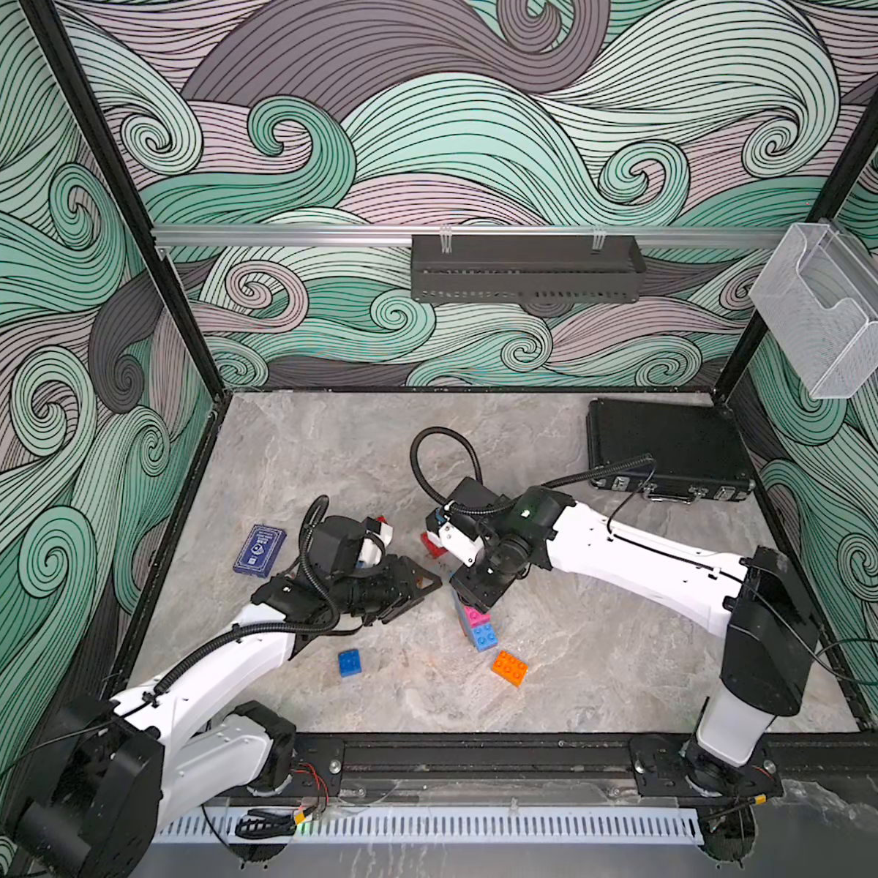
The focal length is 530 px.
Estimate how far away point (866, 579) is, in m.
0.86
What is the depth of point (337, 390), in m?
1.25
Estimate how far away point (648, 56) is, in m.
0.78
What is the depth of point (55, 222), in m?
0.77
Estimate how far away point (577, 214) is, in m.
0.96
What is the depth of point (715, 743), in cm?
62.1
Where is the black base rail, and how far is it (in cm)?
(396, 762), 77.1 cm
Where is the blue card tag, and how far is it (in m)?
(257, 555), 0.945 m
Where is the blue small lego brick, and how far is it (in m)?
(350, 664), 0.835 m
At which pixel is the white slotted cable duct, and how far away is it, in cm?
(608, 822), 71.5 cm
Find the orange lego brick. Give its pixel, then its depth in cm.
(505, 665), 83.3 cm
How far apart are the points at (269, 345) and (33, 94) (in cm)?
55.4
